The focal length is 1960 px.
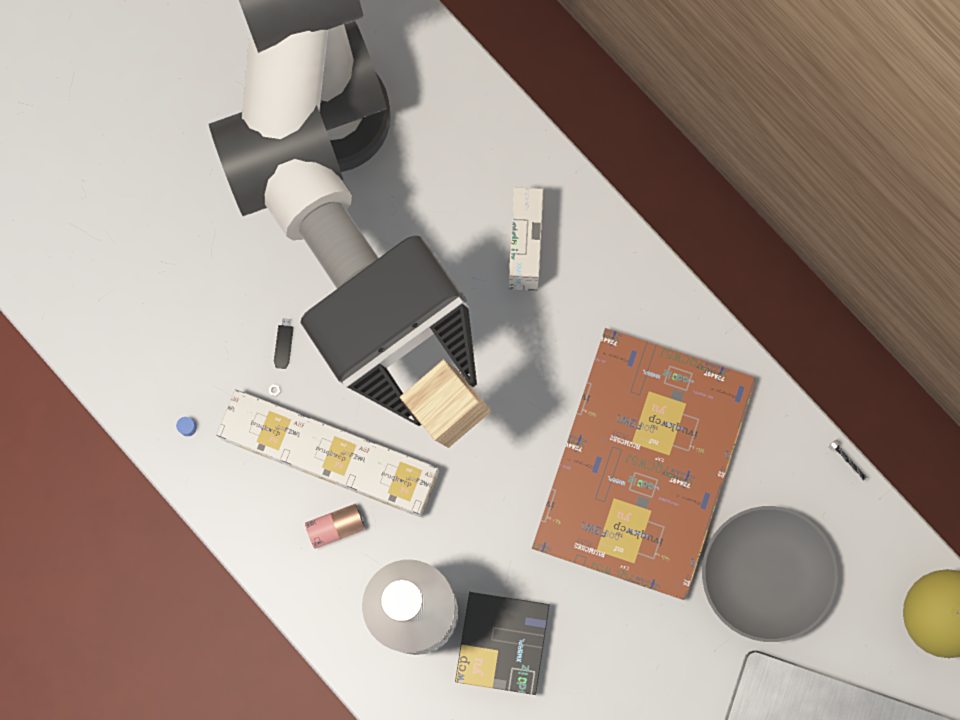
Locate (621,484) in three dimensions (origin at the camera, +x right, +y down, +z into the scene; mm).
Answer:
(129, 114, 1796)

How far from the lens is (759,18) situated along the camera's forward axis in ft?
6.59

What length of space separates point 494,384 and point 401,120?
26.9 centimetres

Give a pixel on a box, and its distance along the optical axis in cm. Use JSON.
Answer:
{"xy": [327, 453], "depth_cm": 178.1}

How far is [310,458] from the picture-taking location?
178.0 cm

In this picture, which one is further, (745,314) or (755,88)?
(745,314)

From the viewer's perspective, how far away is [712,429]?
1.80 meters

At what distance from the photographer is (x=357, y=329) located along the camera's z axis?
1589mm

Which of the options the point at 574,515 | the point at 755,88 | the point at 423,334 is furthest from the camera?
the point at 755,88

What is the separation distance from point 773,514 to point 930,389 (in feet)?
2.44

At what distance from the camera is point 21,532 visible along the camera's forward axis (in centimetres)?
246.6

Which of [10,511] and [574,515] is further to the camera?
[10,511]

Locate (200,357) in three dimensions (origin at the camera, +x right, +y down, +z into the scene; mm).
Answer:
(-261, -2, 1836)

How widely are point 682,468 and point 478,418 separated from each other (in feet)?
0.93

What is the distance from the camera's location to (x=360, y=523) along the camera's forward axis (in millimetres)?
1786

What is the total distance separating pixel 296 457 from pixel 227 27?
428mm

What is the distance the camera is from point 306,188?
161.6 cm

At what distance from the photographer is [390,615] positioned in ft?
4.91
